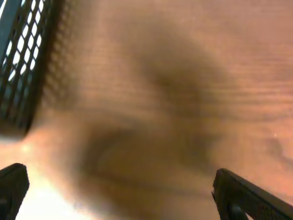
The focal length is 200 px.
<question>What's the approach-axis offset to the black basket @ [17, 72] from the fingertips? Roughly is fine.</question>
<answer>0.06 meters</answer>
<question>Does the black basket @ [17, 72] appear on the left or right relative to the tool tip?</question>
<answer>Left</answer>
